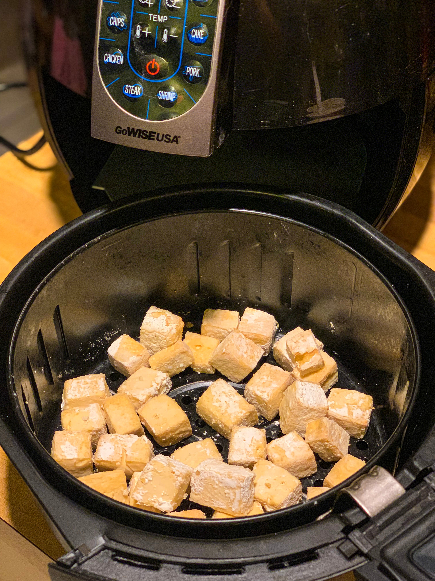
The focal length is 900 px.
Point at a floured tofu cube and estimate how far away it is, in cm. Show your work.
Position in the image: (223, 487)
Endpoints: (192, 476), (253, 498)
Span in pixels = sqrt((253 - 192)^2 + (498 - 476)^2) = 65 px
Physical span: about 2.9 cm
Depth = focal length * physical span / span in pixels = 900 * 2.9 / 65 = 40.2 cm
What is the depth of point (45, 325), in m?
0.44
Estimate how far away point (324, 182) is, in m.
0.47
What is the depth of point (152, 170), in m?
0.49
